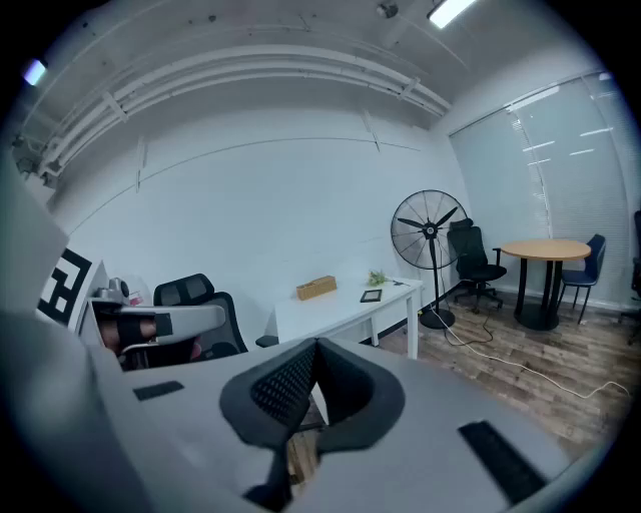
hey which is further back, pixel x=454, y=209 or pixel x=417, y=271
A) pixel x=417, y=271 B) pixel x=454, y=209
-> A
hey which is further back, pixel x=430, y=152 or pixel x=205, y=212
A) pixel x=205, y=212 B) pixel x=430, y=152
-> B
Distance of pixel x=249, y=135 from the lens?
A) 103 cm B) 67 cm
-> A
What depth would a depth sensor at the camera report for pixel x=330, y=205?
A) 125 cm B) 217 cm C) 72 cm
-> A
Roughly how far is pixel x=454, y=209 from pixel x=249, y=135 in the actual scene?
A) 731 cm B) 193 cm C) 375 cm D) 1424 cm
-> B
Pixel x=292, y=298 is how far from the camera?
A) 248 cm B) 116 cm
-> B
